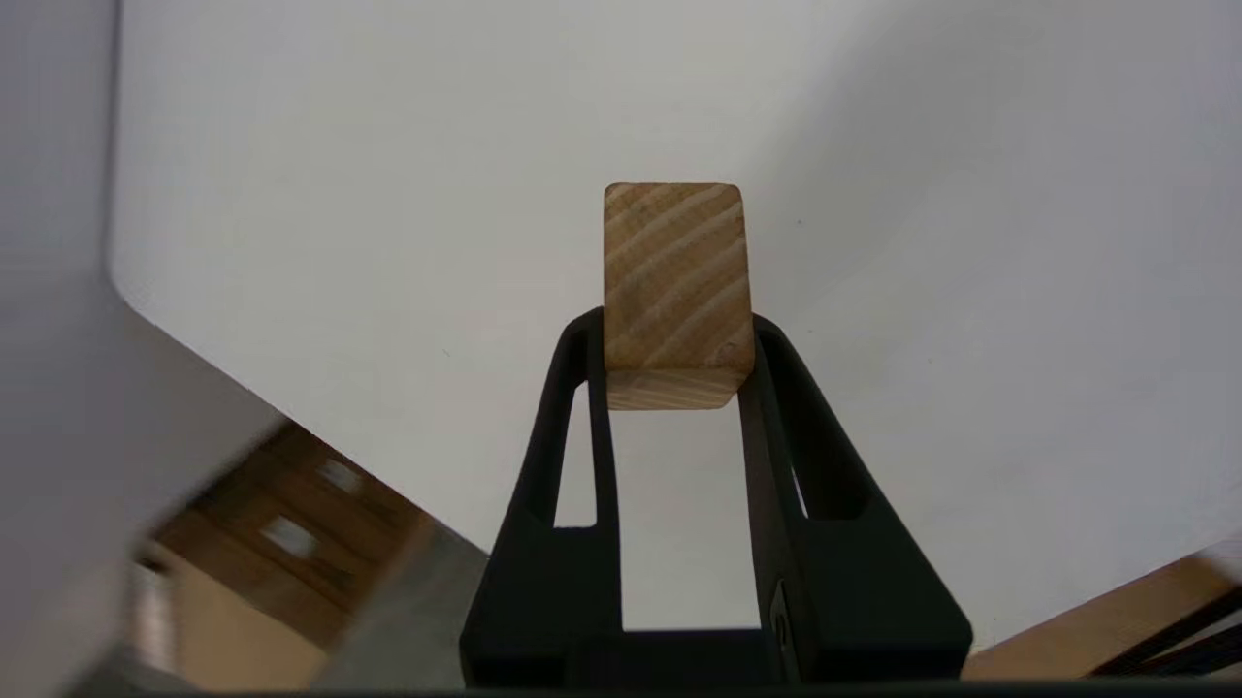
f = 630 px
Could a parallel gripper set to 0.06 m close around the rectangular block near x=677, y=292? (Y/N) Y
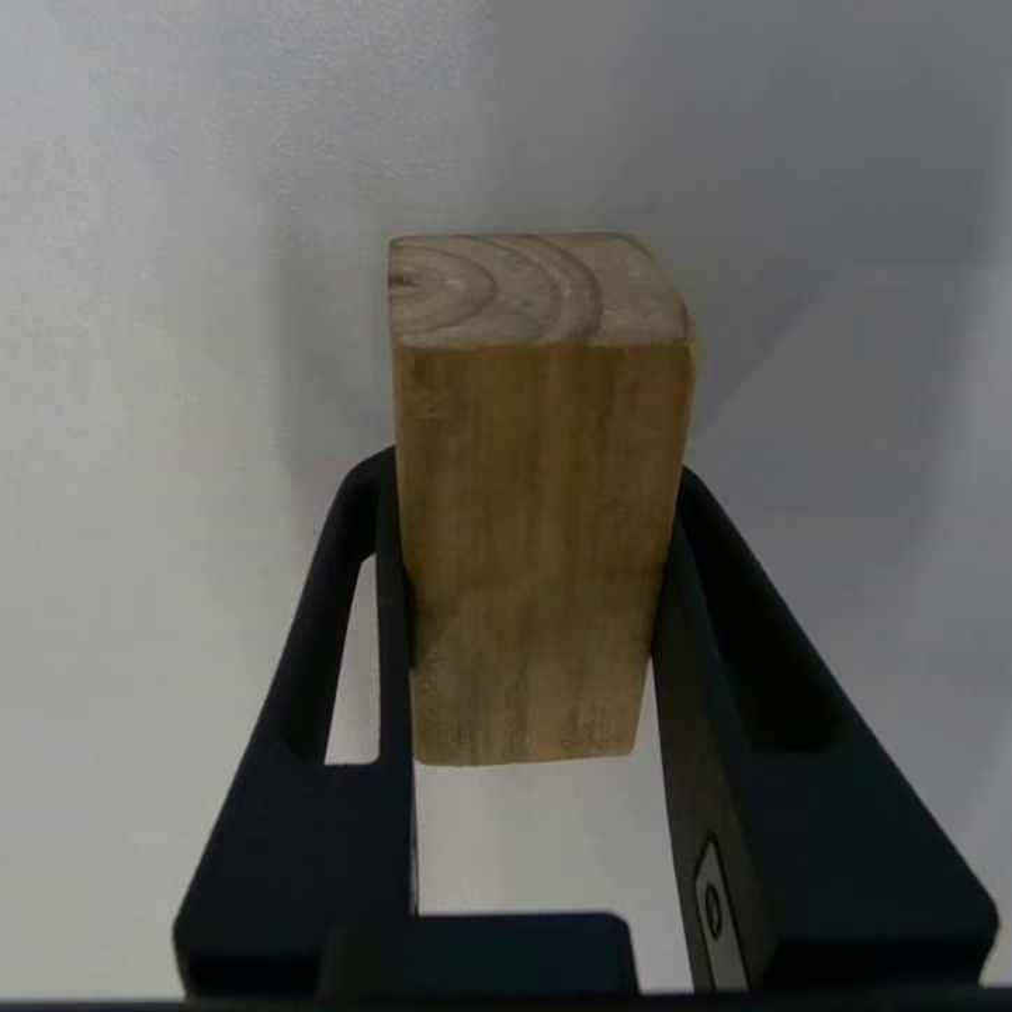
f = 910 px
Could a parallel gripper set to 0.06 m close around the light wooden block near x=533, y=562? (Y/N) Y
